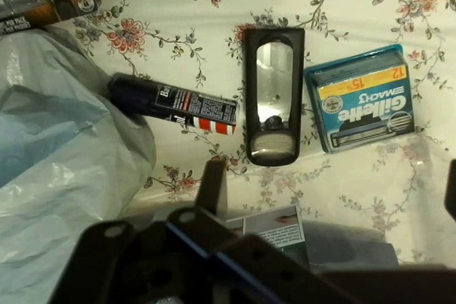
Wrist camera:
Judging from the image, the bottle @ (x=172, y=101) is about 13.0 cm long.
The real width of the bottle @ (x=172, y=101) is roughly 3.6 cm.
The bottle @ (x=172, y=101) sits 41.5 cm from the camera.
